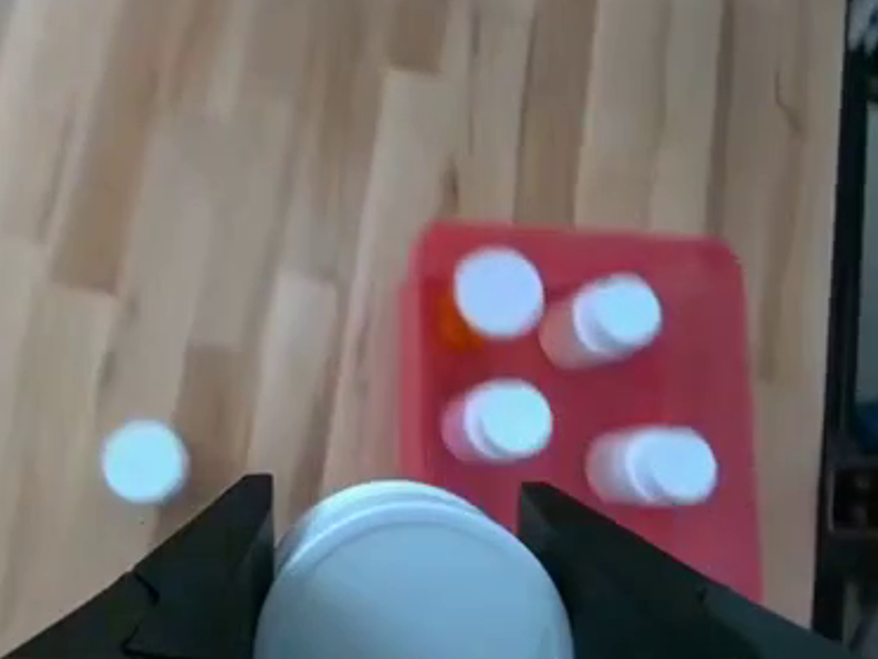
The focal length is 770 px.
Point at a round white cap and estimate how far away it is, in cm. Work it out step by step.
Location: (499, 284)
Endpoints: (454, 292), (544, 292)
Span in the image = 544 - 454 = 90 px
True span ≈ 4.8 cm
Distance from the camera = focal length · true span / span in the image = 770 · 4.8 / 90 = 41.1 cm
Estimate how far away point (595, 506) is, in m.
0.457
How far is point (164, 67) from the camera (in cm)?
45.2
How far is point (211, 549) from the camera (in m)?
0.081
